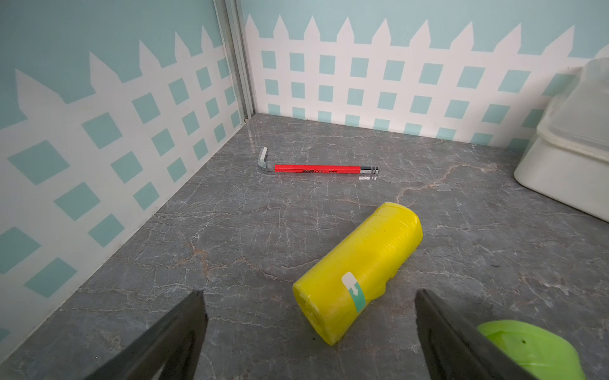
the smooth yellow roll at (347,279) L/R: right
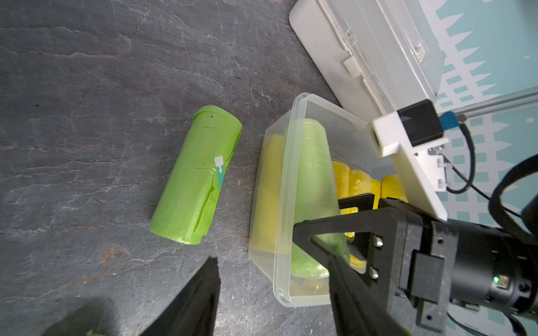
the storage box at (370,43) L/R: right
